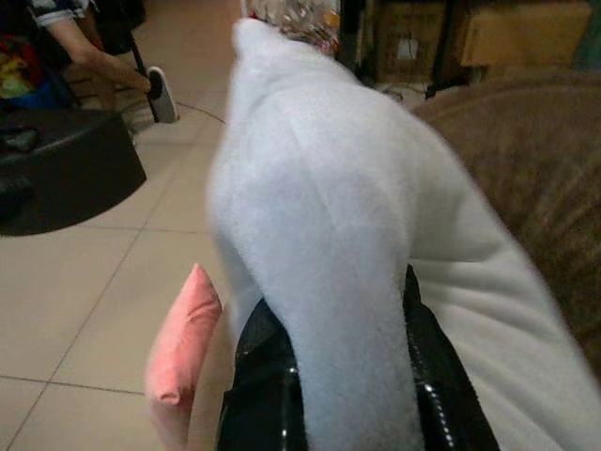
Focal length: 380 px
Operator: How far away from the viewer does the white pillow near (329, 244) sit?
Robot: 0.060 metres
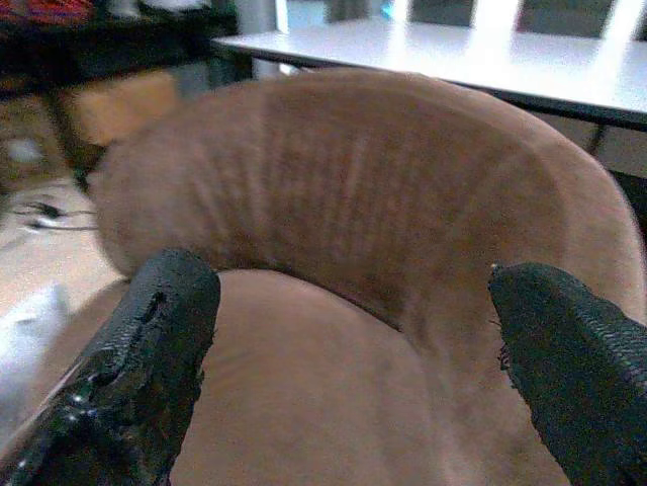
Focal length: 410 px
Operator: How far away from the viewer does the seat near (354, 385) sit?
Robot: 0.580 metres
